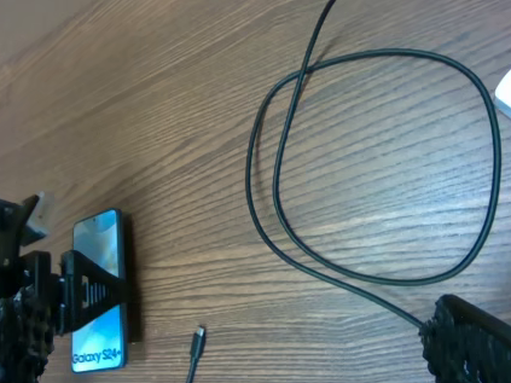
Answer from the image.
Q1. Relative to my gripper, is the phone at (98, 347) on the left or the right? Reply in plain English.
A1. To bring the tool in line with the phone at (98, 347), nudge it left.

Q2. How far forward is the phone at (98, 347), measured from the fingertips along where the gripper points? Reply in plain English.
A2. In the pointing direction, the distance still to close between the jaws and the phone at (98, 347) is 19.5 centimeters.

